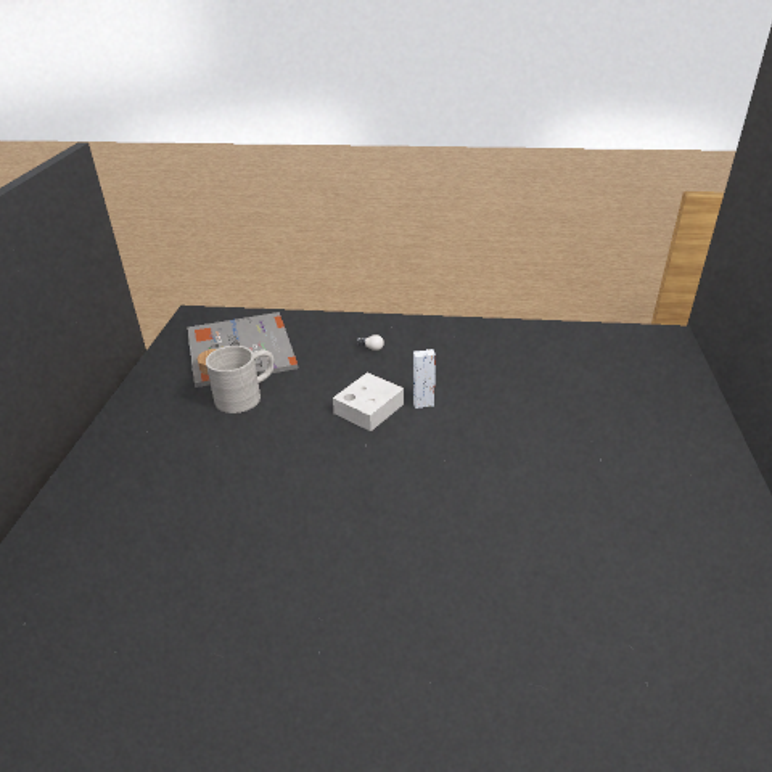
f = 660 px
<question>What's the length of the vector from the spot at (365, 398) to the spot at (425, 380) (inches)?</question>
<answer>4 inches</answer>
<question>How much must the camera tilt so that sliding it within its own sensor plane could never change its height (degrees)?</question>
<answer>54 degrees</answer>
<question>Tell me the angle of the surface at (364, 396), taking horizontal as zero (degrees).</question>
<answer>2 degrees</answer>
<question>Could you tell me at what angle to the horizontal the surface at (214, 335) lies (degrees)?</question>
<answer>0 degrees</answer>
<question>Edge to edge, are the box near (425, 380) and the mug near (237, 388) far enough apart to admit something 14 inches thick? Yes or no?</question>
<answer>no</answer>
